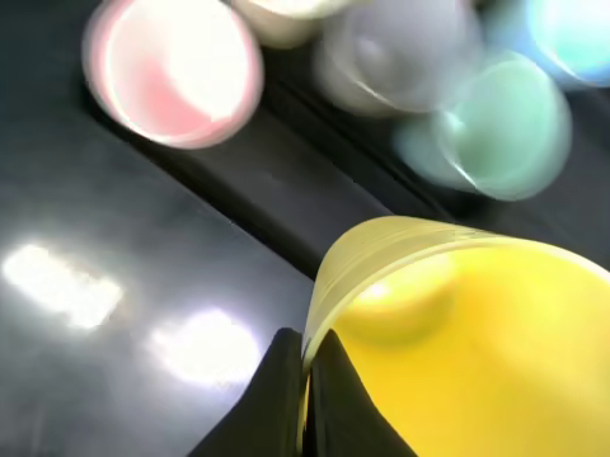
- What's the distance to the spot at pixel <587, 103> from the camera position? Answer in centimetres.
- The spot at pixel <587, 103> sits 34.8 centimetres from the camera.
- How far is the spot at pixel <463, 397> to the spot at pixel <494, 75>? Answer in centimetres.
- From the spot at pixel <463, 397> to the spot at pixel <494, 75> it is 18.1 centimetres.
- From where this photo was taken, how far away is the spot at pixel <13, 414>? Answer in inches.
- The spot at pixel <13, 414> is at a depth of 10.6 inches.
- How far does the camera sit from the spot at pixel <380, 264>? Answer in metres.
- In camera coordinates, the spot at pixel <380, 264> has a depth of 0.092 metres.
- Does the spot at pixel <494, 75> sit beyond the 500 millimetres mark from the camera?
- No
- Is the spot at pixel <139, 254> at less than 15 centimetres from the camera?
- No
